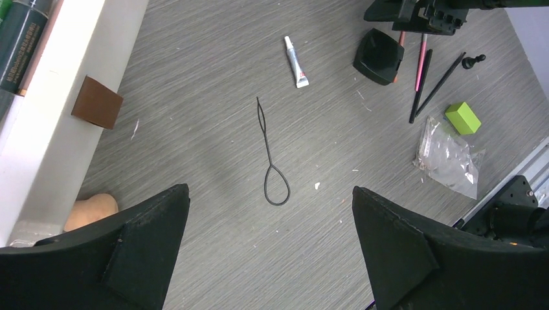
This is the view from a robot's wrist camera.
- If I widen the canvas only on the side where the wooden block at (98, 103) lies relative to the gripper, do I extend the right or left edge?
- left
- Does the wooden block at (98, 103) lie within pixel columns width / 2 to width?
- no
